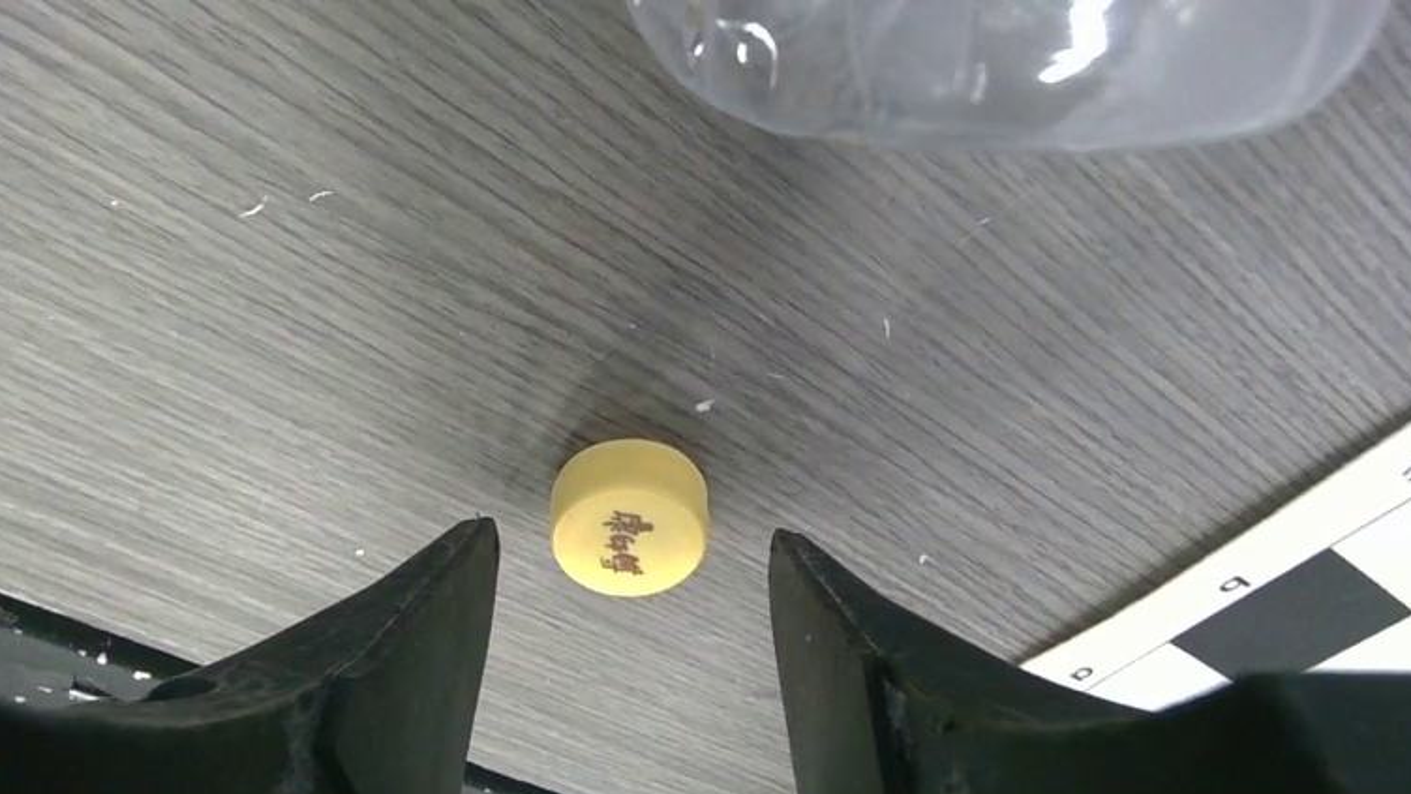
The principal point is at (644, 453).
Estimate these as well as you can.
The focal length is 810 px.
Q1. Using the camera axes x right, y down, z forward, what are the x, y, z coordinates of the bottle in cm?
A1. (3.4, -5.1, 10.9)

